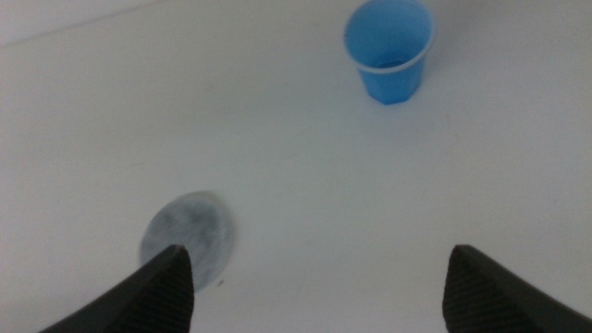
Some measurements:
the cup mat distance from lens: 39.1cm
